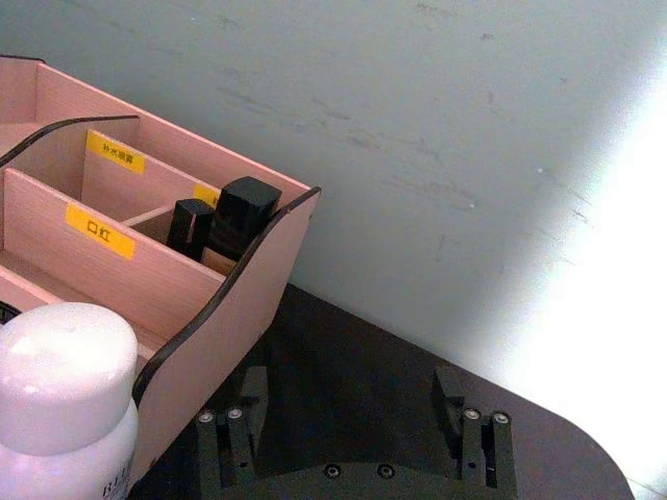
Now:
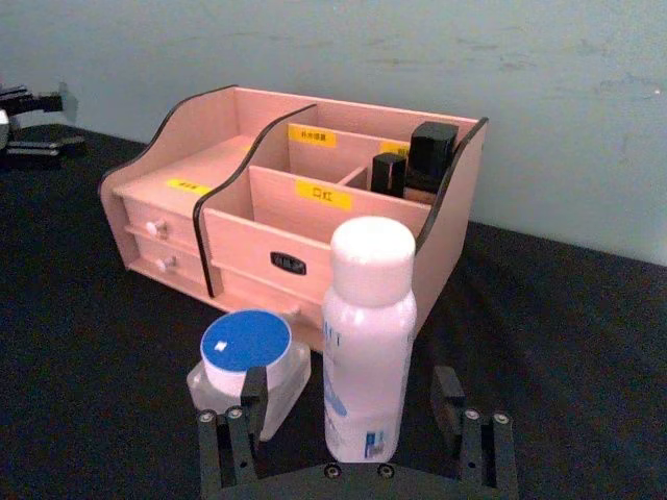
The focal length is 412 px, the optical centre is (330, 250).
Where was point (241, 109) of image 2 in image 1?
[41, 92]
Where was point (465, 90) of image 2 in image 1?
[311, 150]
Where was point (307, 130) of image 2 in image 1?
[111, 145]
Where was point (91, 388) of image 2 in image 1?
out of view
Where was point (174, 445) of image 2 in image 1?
out of view
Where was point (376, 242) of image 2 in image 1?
[66, 355]
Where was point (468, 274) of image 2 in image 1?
[271, 348]
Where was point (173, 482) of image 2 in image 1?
out of view
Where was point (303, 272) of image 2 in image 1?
hidden
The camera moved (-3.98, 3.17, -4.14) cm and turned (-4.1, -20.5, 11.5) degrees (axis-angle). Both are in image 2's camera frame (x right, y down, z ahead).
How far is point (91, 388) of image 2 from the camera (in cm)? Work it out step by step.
In image 1: out of view, so can't triangulate
Estimated depth ~ 28.4 cm
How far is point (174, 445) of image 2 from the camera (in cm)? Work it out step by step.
In image 1: out of view, so can't triangulate
Estimated depth ~ 25.0 cm
